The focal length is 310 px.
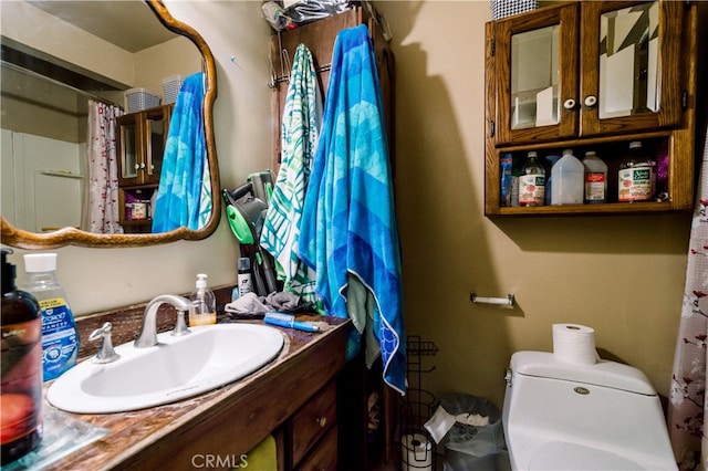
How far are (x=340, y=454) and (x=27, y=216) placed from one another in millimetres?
1142

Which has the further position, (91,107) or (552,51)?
(552,51)

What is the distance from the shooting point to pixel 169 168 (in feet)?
3.03

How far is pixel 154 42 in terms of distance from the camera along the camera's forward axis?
0.87 meters

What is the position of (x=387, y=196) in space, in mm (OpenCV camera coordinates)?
(108, -126, 999)

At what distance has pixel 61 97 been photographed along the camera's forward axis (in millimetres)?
692

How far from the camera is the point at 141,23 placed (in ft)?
2.76

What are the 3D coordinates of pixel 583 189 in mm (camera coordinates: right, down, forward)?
(793, -159, 1073)

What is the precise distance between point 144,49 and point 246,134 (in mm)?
401

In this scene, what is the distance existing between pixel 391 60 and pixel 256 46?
22.9 inches

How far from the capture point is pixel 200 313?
34.0 inches

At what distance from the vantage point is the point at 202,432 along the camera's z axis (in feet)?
1.56

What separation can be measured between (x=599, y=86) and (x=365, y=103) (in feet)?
2.44

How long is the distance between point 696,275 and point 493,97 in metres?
0.85

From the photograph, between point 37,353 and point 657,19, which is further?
point 657,19

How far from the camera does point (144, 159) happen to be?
0.86 m

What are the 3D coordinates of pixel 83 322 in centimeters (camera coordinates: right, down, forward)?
(-59, 19, 68)

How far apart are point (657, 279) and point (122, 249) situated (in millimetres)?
1705

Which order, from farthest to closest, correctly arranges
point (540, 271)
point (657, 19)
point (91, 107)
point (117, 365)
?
point (540, 271) > point (657, 19) > point (91, 107) > point (117, 365)

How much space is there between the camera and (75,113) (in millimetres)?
713

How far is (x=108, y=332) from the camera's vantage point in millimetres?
629

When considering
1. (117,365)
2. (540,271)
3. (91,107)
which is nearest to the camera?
(117,365)
